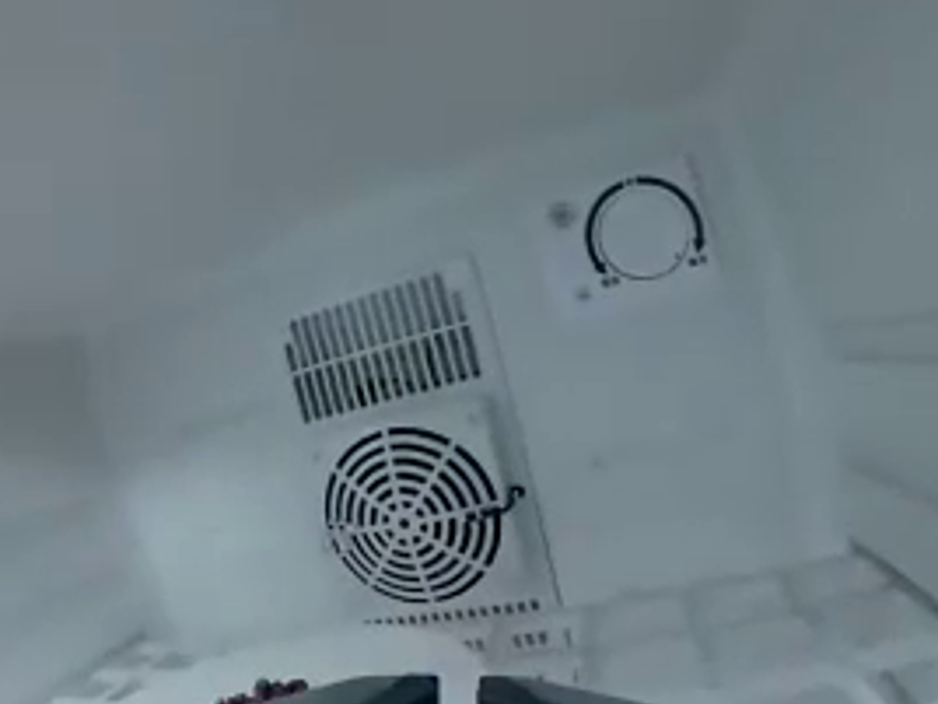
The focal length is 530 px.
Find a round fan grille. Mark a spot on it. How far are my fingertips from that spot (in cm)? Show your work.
Where the fingertips would meet: pixel (418, 672), depth ≈ 10.7 cm
Round fan grille: pixel (418, 513), depth ≈ 22.1 cm
Forward = object depth - fingertip depth = 22.1 - 10.7 = 11.4 cm
Right of the fingertips ≈ -0.7 cm
Down from the fingertips ≈ -1.5 cm
Straight-line distance = √(forward² + right² + down²) = √(11.4² + (-0.7)² + (-1.5)²) = 11.5 cm
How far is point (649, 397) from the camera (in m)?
0.20
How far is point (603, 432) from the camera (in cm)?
20.6
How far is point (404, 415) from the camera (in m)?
0.23
